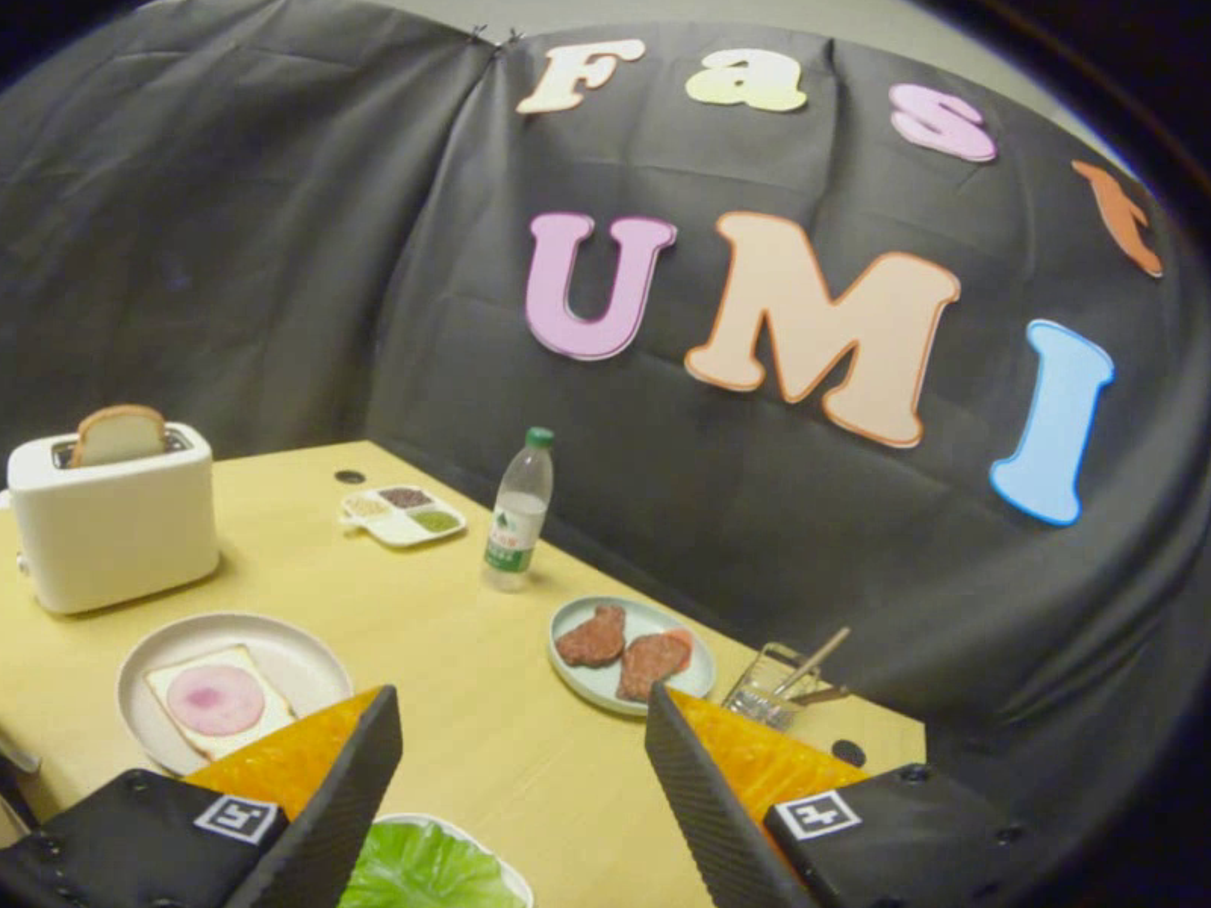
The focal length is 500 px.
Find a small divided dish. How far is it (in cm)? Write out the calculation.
Position in the image: (407, 518)
Opposite edges: (342, 516), (462, 516)
Size in pixels = 462 - 342 = 120 px
Physical size ~ 18.3 cm
Depth = focal length * physical size / size in pixels = 500 * 18.3 / 120 = 76.2 cm
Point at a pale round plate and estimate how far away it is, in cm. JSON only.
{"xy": [292, 657], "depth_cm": 39.8}
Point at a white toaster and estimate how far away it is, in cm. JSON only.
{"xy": [118, 518], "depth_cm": 33.4}
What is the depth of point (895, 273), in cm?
44.7
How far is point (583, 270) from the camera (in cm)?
73.0
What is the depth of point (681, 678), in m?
0.52
